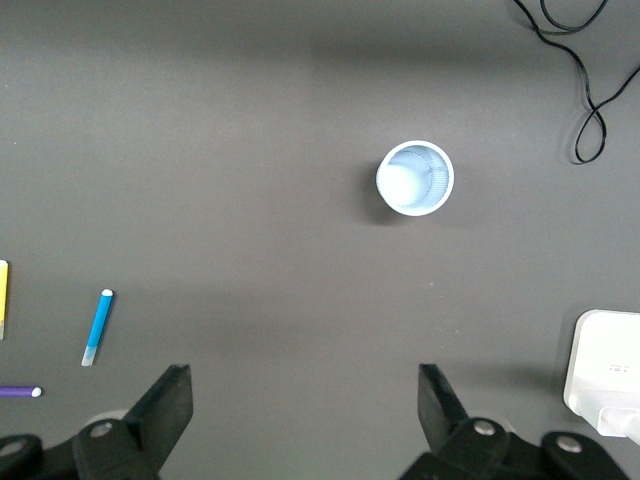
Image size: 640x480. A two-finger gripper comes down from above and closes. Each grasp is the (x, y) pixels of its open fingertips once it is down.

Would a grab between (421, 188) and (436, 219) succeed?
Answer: Yes

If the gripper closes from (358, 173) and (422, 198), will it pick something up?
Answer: No

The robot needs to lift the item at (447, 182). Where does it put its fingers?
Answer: [[378, 153], [401, 218]]

